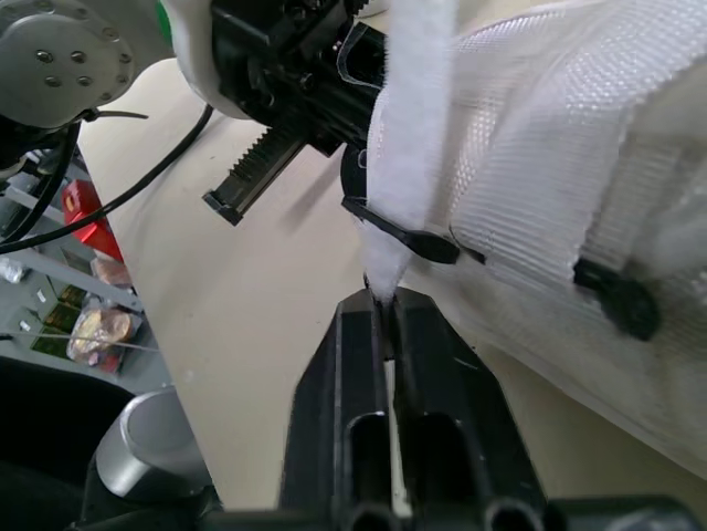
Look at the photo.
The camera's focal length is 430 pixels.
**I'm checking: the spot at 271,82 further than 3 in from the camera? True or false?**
true

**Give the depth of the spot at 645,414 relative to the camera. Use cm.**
7.3 cm

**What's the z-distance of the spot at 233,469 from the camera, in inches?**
6.3 in

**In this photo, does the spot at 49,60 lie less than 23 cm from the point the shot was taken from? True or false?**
true

